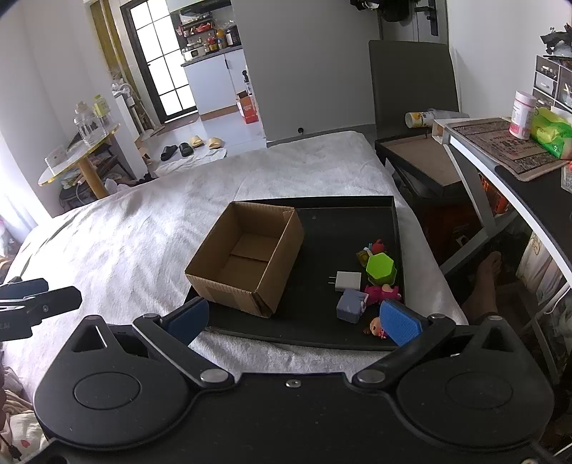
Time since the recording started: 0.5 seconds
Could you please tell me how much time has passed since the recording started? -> 0.5 seconds have passed since the recording started.
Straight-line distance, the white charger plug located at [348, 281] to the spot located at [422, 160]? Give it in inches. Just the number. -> 20.1
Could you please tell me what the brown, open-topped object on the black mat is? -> It is a cardboard box.
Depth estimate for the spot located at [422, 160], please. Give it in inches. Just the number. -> 28.6
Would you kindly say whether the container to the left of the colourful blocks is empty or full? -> It is empty.
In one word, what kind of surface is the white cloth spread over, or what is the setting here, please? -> Room
